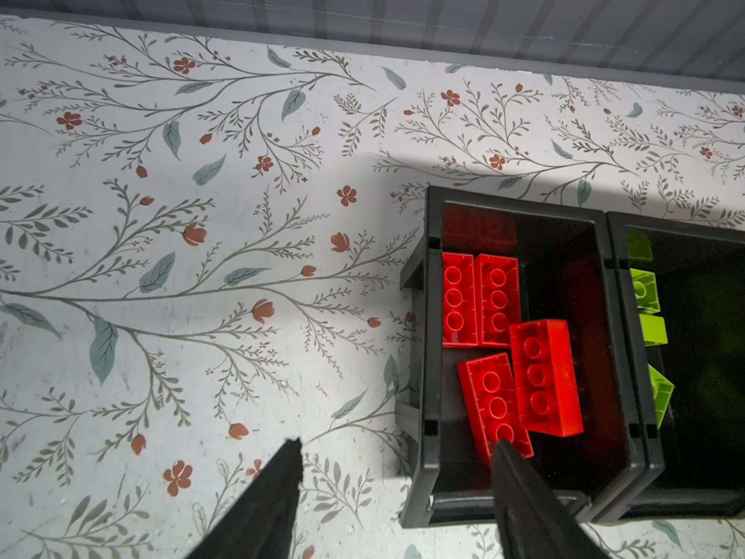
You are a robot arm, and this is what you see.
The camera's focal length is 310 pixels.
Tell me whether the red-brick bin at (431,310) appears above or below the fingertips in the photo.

Above

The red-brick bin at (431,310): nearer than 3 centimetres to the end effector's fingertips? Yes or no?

No

